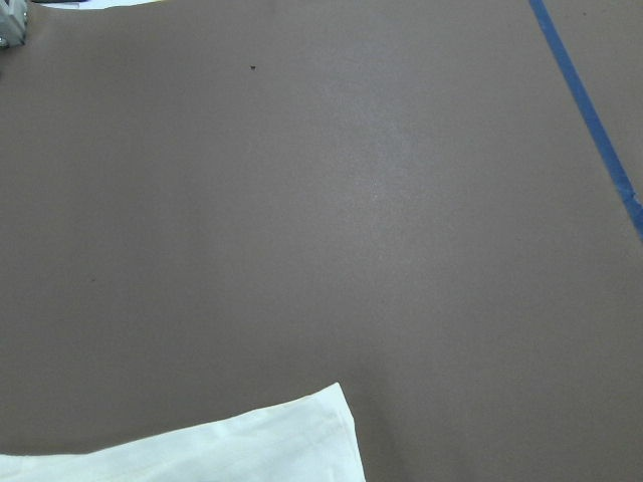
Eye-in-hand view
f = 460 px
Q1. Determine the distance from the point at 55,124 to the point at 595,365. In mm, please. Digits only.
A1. 360

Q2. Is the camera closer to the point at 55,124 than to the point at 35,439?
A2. No

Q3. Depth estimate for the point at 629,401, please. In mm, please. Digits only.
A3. 240

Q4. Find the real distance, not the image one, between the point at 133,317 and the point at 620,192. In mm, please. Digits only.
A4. 300

